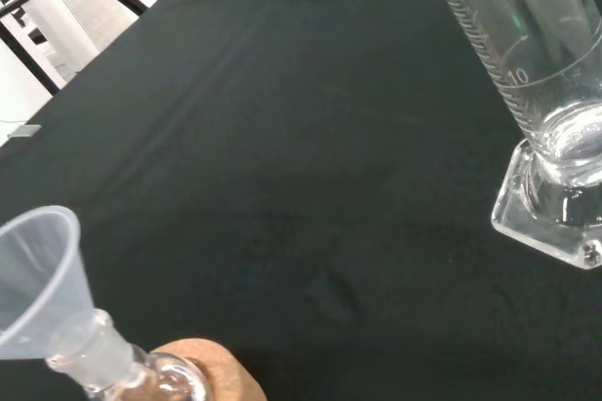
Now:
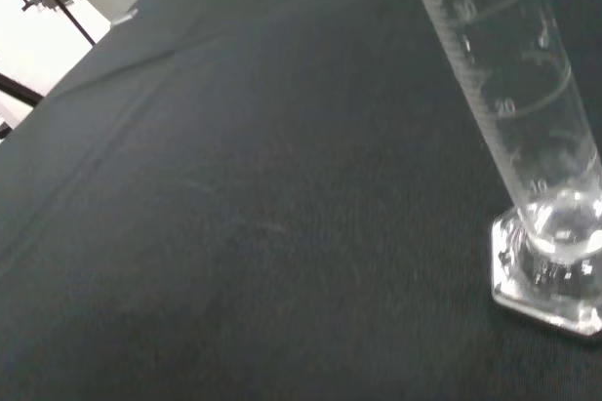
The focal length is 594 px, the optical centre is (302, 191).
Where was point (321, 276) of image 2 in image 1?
[462, 155]
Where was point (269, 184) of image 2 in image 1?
[406, 92]
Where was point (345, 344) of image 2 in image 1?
[487, 197]
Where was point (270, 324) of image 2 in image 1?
[422, 183]
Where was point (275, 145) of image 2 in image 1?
[407, 63]
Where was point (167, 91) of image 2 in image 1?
[288, 12]
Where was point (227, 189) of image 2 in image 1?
[366, 93]
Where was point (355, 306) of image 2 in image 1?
[493, 174]
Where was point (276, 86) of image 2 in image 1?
[401, 17]
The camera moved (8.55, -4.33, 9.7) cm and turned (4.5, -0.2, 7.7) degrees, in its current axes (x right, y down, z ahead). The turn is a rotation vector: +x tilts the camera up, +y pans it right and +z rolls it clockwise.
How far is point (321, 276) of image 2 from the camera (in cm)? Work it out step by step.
In image 1: (462, 155)
Lens distortion: small
With the camera's turn undone = (462, 155) rotated by (-4.5, 0.2, -7.7) degrees = (461, 180)
Disparity in x = 461 - 321 = 140 px
Pixels from centre = 461 - 302 = 159 px
Depth = (focal length * move right - pixels from centre * move ahead) / disparity = (594 * 8.55 - 159 * 9.7) / 140 = (5078.7 - 1542.3) / 140 = 3536.4 / 140 = 25.3 cm
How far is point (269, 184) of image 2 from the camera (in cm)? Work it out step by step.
In image 1: (406, 92)
Lens distortion: small
With the camera's turn undone = (406, 92) rotated by (-4.5, 0.2, -7.7) degrees = (396, 126)
Disparity in x = 396 - 269 = 127 px
Pixels from centre = 396 - 302 = 94 px
Depth = (focal length * move right - pixels from centre * move ahead) / disparity = (594 * 8.55 - 94 * 9.7) / 127 = (5078.7 - 911.8) / 127 = 4166.9 / 127 = 32.8 cm
